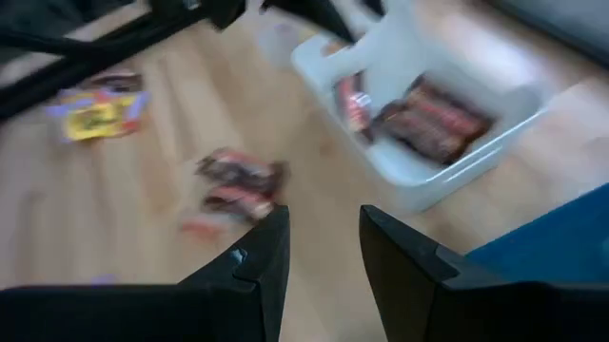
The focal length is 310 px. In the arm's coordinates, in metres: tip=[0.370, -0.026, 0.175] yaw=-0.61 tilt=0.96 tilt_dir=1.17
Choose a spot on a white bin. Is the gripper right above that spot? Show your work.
White bin: at (394, 52)
Spot straight below the gripper: (377, 305)
Offset right in the picture ≈ 0.054 m
Offset up in the picture ≈ 0.273 m
Picture right, in the arm's axes = (cos(yaw), sin(yaw)) = (cos(-0.61), sin(-0.61)) = (0.820, -0.573)
Picture up, in the arm's axes = (-sin(yaw), cos(yaw)) = (0.573, 0.820)
Move = offset right * picture right + offset up * picture up = 0.054 * (0.820, -0.573) + 0.273 * (0.573, 0.820) = (0.201, 0.193) m
Goal = tip + move = (0.370, -0.026) + (0.201, 0.193) = (0.571, 0.167) m
Distance to move = sqrt(0.201^2 + 0.193^2) = 0.279 m
Lined up (within 0.02 m)? 0.279 >= 0.02, so no
